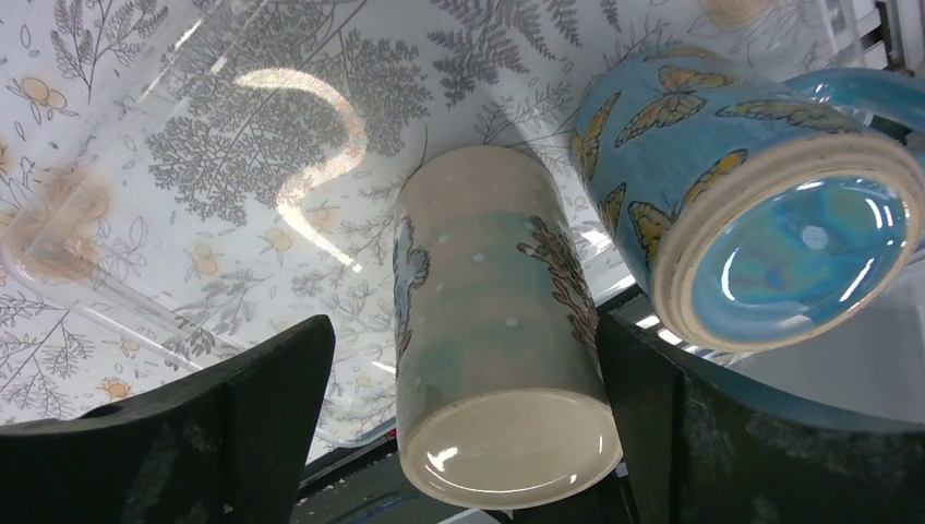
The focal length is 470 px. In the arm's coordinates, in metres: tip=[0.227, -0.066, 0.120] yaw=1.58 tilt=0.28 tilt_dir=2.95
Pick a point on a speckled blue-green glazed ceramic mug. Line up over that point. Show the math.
Speckled blue-green glazed ceramic mug: at (759, 197)
Going straight down, the gripper lands at: (464, 325)
Error right in the image: about 0.081 m
Error up in the image: about 0.042 m
Image right, in the arm's axes = (cos(yaw), sin(yaw)) = (cos(1.58), sin(1.58)) = (-0.009, 1.000)
Image up, in the arm's axes = (-sin(yaw), cos(yaw)) = (-1.000, -0.009)
Move = error right * image right + error up * image up = 0.081 * (-0.009, 1.000) + 0.042 * (-1.000, -0.009) = (-0.043, 0.081) m
New position = tip + move = (0.227, -0.066) + (-0.043, 0.081) = (0.184, 0.015) m
Length of the move = sqrt((-0.043)^2 + 0.081^2) = 0.092 m
Lined up to begin with (within 0.02 m)? 0.092 >= 0.02, so no
